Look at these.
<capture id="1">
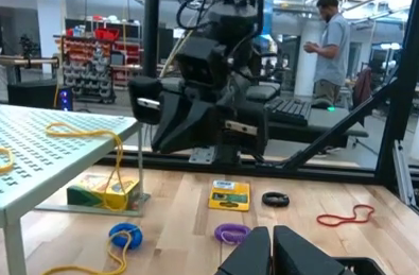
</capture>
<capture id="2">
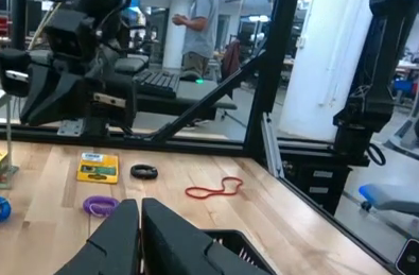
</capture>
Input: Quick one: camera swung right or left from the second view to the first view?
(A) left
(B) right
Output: (A) left
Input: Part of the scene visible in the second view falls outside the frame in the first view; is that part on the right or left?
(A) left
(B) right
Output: (B) right
